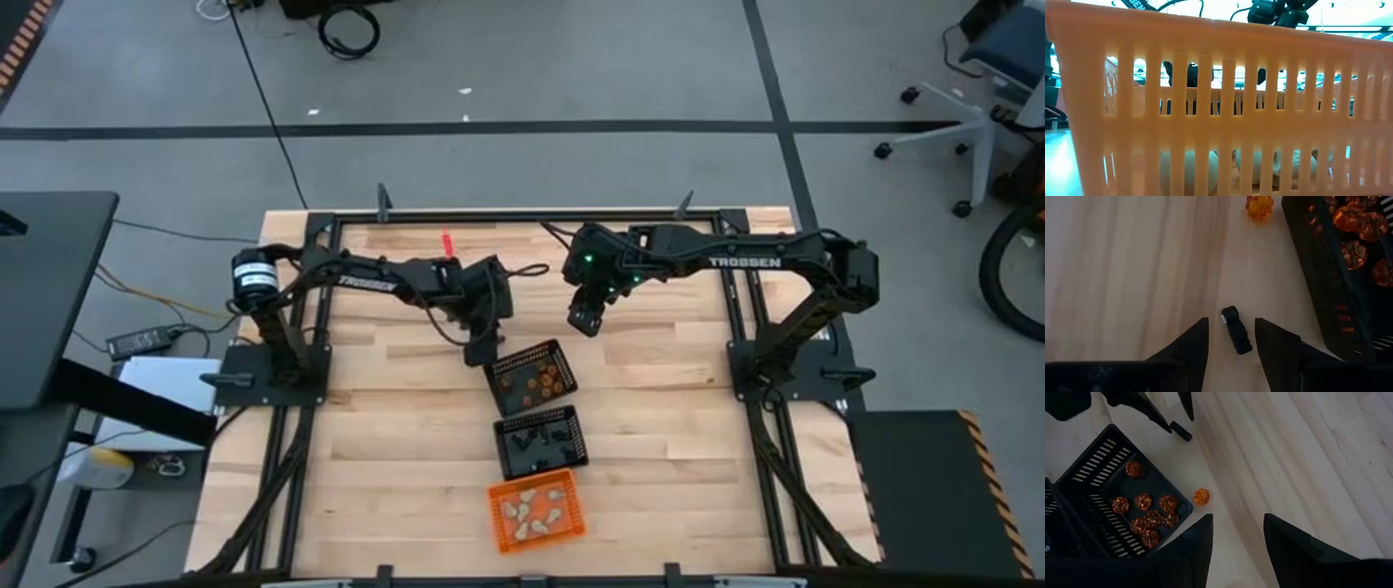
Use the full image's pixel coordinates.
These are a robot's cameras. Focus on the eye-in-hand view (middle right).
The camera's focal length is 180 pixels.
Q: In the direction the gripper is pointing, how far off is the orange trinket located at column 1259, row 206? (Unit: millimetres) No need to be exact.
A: 61 millimeters
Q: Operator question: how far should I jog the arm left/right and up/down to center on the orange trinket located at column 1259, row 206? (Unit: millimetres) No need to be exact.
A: 21 millimeters to the right, 75 millimeters up
